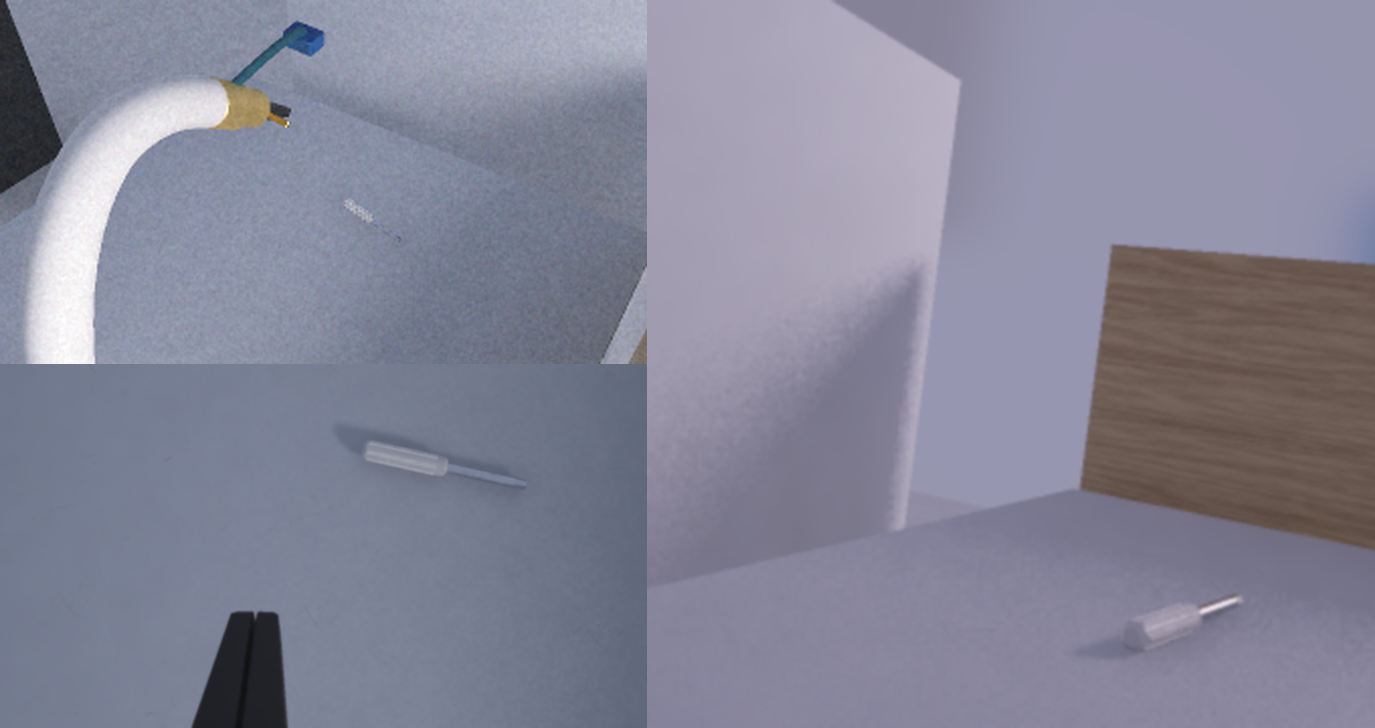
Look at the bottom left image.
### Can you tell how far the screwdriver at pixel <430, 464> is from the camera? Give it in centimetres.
39.4

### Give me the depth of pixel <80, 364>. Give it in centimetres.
45.6

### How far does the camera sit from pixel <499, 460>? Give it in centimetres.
40.7

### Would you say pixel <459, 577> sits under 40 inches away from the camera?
Yes

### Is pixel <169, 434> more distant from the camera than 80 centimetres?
No

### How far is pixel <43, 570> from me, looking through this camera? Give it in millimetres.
447

